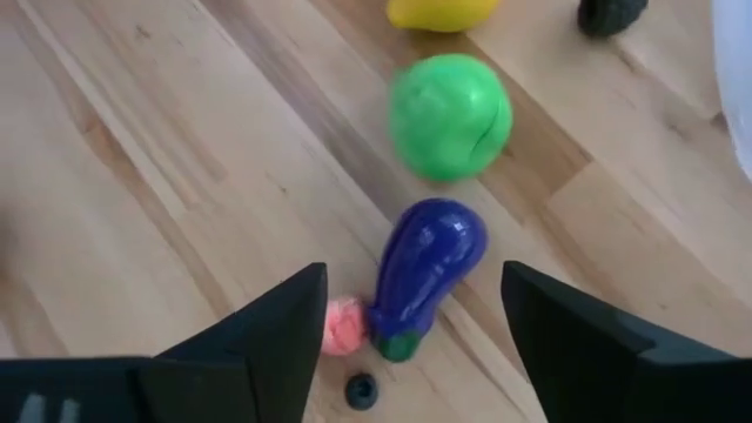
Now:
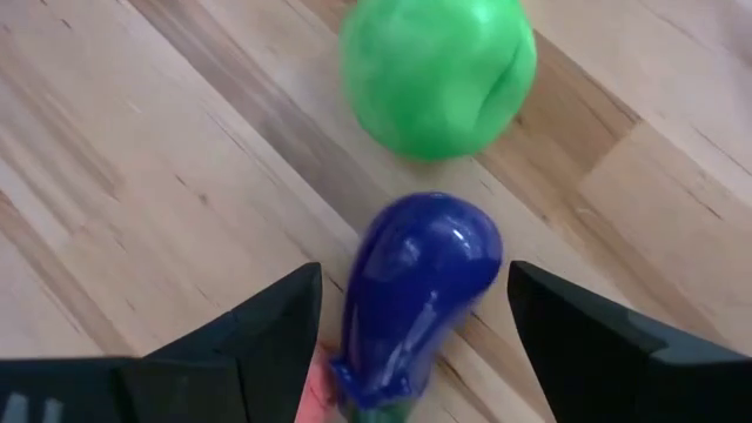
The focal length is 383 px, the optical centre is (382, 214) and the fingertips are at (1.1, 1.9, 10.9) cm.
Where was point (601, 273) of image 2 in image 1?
[557, 262]
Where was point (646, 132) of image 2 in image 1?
[597, 169]
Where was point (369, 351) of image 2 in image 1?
[393, 303]
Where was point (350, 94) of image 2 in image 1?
[391, 134]
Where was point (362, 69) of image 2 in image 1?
[400, 122]
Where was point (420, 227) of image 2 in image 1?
[433, 221]
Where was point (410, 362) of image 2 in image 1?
[418, 313]
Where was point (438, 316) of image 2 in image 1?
[439, 282]
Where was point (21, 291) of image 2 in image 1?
[148, 244]
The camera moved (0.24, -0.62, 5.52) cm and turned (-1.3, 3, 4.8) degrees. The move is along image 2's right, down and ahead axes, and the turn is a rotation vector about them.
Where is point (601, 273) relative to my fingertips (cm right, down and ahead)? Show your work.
Same point in image 1: (557, 262)
Lens distortion: small
Corrected for the turn = (557, 262) rotated by (1.3, -3, -4.8) degrees = (536, 239)
Parallax in x = 536 − 601 = -65 px
Pixels from centre = 536 − 382 = 154 px
Depth = (focal length × move right − pixels from centre × move ahead) / parallax = (383 × 0.24 − 154 × 5.52) / (-65) = (91.92 − 850.08) / (-65) = -758.16 / (-65) = 11.7 cm
Right of the camera = (x − centre x) × depth / focal length = (601 − 382) × 11.7 / 383 = 6.7 cm
Down from the camera = (y − centre y) × depth / focal length = (273 − 214) × 11.7 / 383 = 1.8 cm
Offset = (right, down, depth) − fingertips = (6.7, 1.8, 11.7) − (1.1, 1.9, 10.9) = (5.6, -0.1, 0.8) cm
If I closed now, would that point be between the fingertips? no
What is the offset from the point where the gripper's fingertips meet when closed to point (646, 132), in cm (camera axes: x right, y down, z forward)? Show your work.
Same point in image 1: (597, 169)
Lens distortion: small
Corrected for the turn = (597, 169) rotated by (1.3, -3, -4.8) degrees = (567, 145)
Parallax in x = 567 − 646 = -79 px
Pixels from centre = 567 − 382 = 185 px
Depth = (focal length × move right − pixels from centre × move ahead) / parallax = (383 × 0.24 − 185 × 5.52) / (-79) = (91.92 − 1021.2) / (-79) = -929.28 / (-79) = 11.8 cm
Right of the camera ≈ 8.3 cm
Down from the camera ≈ -2.6 cm
Offset = (right, down, depth) − fingertips = (8.3, -2.6, 11.8) − (1.1, 1.9, 10.9) = (7.2, -4.5, 0.9) cm
If I closed now, would that point be between the fingertips? no
